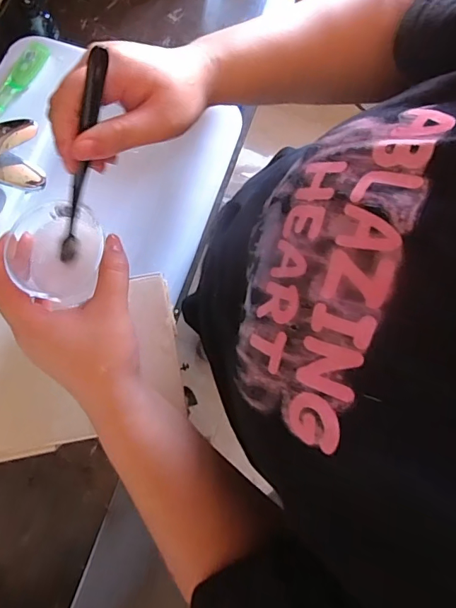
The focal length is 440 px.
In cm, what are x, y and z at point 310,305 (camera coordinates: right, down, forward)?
(4.1, -0.2, 24.4)

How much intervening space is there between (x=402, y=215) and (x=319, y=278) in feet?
0.166

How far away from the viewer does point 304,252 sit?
0.829ft

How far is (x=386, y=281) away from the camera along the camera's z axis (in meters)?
0.226

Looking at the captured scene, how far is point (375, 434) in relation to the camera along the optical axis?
0.218 m

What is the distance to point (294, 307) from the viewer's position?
25.1cm

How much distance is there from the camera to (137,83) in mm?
241

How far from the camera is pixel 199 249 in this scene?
750mm

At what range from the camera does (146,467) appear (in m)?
0.319

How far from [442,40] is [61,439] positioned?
406 mm

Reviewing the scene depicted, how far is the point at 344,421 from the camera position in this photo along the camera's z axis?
22.5 cm

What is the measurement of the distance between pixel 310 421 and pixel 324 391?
1.6 centimetres

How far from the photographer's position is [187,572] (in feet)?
1.081

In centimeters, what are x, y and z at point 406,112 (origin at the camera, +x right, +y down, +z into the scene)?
(9.6, -10.7, 24.3)

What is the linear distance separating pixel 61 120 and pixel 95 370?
160mm

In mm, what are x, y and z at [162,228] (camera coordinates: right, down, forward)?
(-115, -134, 729)

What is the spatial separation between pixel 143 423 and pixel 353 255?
0.179 metres
